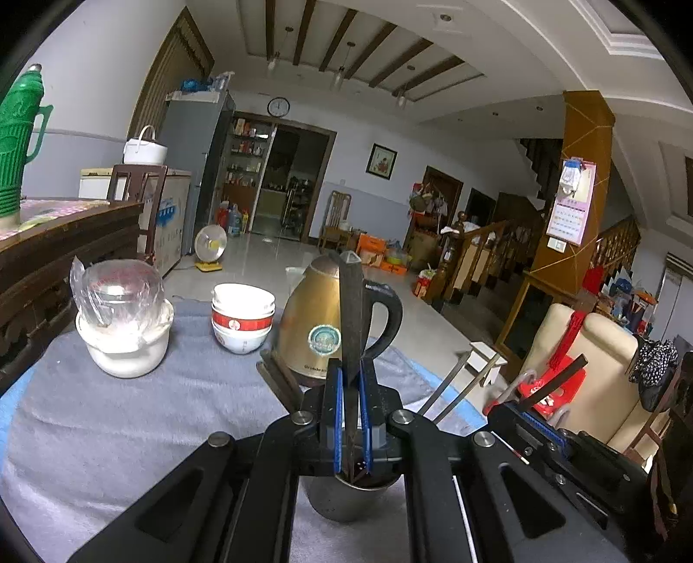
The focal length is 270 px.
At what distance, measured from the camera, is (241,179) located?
3957 millimetres

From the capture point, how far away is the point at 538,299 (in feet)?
6.717

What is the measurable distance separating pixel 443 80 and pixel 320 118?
2.215 meters

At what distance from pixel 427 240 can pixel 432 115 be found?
233.9cm

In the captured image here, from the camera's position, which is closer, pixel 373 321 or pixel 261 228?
pixel 373 321

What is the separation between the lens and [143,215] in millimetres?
1096

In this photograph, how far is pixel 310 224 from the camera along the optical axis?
14.812 ft

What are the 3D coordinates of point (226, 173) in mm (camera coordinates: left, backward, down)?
(1957, -3731, -2039)

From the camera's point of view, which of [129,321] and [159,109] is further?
[159,109]

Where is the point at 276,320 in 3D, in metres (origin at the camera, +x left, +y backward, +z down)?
(0.154, -0.575, 0.051)

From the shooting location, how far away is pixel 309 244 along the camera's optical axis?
14.995 ft

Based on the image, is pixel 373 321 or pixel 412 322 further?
pixel 412 322

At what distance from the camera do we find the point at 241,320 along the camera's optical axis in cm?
41.4

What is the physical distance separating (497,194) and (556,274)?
448.2 centimetres

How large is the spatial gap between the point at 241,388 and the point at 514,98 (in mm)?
3605

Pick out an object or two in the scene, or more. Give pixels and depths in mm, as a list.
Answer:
- metal cup (347, 498): 200 mm

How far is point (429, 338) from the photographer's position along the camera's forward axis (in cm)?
228.6

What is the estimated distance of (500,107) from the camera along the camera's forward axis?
2492 mm
